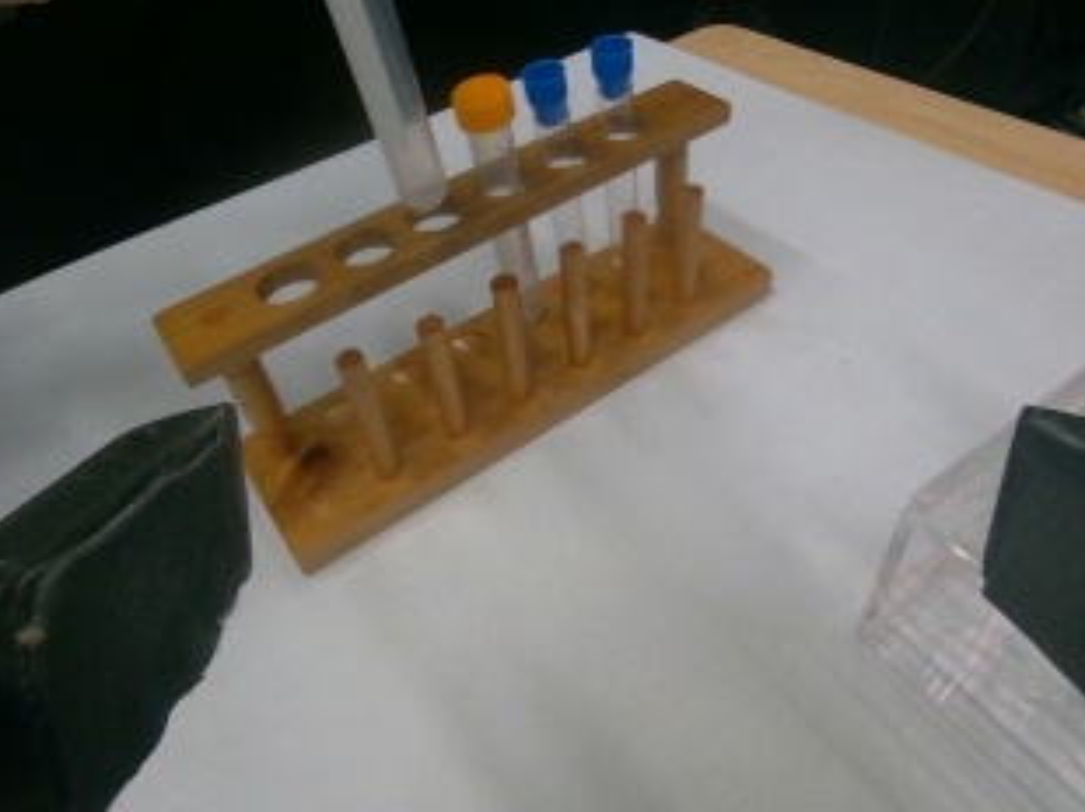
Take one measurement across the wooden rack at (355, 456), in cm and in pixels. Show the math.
Physical size ~ 21.4 cm
Opposite edges: (253, 432), (683, 174)
Size in pixels = sqrt((683 - 253)**2 + (432 - 174)**2) = 501 px
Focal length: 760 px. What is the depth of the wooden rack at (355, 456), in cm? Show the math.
Depth = focal length * physical size / size in pixels = 760 * 21.4 / 501 = 32.5 cm
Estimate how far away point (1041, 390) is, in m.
0.30
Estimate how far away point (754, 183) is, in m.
0.43
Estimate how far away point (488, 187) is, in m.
0.29
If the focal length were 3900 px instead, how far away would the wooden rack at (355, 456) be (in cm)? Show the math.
Depth = focal length * physical size / size in pixels = 3900 * 21.4 / 501 = 166.6 cm
